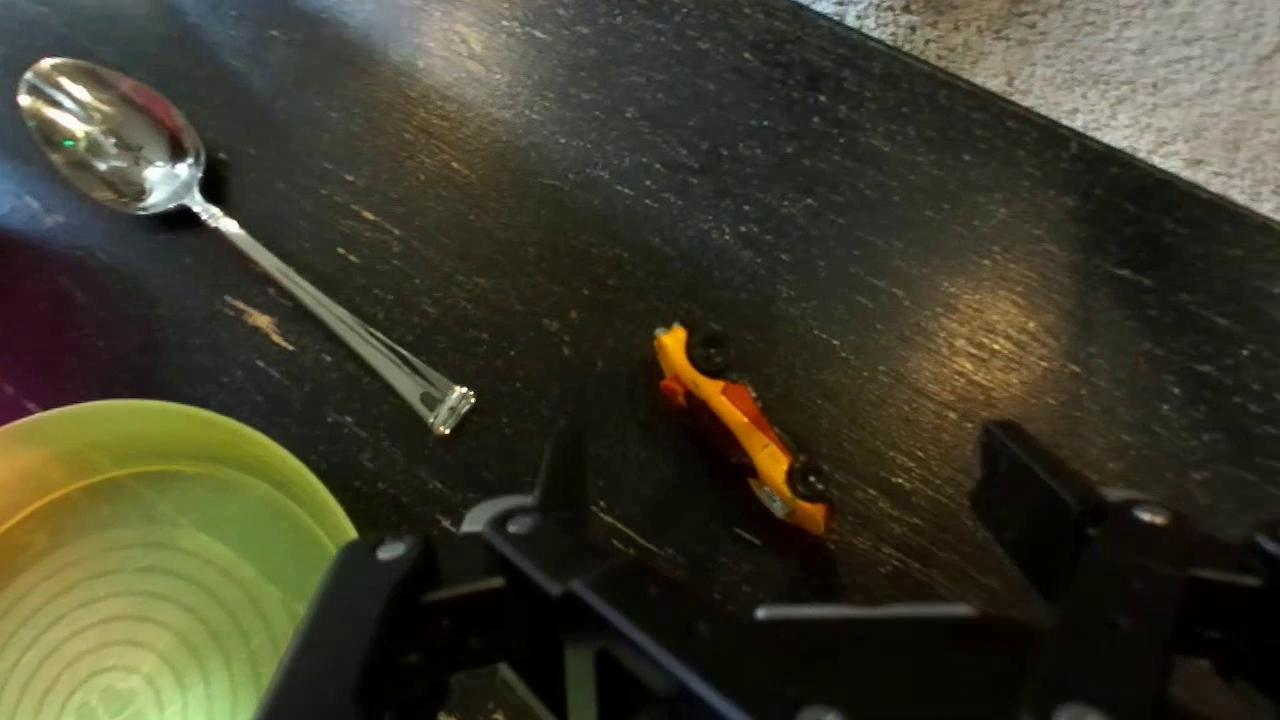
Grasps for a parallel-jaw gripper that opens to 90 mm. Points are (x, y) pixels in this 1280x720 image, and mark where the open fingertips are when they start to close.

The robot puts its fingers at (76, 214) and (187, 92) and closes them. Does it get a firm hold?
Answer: Yes

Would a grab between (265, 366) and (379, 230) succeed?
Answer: No

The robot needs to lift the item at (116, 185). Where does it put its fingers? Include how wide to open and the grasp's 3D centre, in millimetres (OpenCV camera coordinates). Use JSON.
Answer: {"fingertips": [[105, 238], [225, 116]], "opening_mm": 60, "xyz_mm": [-171, -67, 262]}

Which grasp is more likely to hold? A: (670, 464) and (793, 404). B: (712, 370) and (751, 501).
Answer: A

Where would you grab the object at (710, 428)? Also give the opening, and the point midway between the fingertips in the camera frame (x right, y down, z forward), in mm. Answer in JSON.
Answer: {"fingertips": [[676, 463], [787, 406]], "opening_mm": 38, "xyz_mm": [26, 21, 222]}

